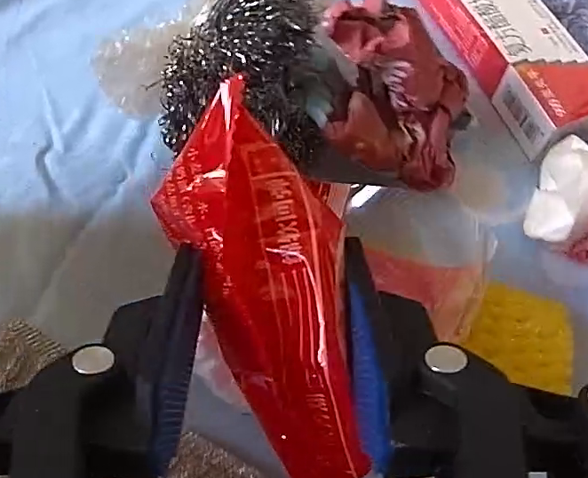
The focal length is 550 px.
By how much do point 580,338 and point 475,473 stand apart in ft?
0.414

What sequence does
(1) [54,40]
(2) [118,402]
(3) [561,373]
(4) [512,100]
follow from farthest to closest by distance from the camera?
(1) [54,40] > (4) [512,100] > (3) [561,373] > (2) [118,402]

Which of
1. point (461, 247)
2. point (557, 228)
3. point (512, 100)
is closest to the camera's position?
point (557, 228)

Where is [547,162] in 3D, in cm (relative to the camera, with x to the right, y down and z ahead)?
(9.1, -2.4, 18.1)

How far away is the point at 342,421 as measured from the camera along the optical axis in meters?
0.104

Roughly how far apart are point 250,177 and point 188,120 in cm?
5.7

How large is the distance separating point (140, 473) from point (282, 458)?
41 millimetres

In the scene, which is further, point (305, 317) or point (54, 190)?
point (54, 190)

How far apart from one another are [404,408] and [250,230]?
4.6 centimetres

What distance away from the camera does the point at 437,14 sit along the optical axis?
0.232 m

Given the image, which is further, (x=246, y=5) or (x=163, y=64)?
(x=163, y=64)

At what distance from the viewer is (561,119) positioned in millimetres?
184

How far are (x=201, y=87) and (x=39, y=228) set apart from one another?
8.3 cm

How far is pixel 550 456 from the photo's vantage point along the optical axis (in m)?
0.073

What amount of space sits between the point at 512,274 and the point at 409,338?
10.1 centimetres

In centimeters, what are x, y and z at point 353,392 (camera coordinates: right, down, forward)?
(1.1, 2.9, 10.1)

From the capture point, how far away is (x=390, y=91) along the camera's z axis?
162 mm

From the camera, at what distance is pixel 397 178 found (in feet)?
0.559

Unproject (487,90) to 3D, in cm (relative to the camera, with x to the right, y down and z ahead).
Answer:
(8.2, -6.0, 21.5)

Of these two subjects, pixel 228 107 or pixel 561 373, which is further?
pixel 561 373

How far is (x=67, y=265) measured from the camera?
6.98 inches

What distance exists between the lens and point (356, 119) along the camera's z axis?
0.154 m

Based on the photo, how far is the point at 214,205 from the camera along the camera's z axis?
4.25 inches
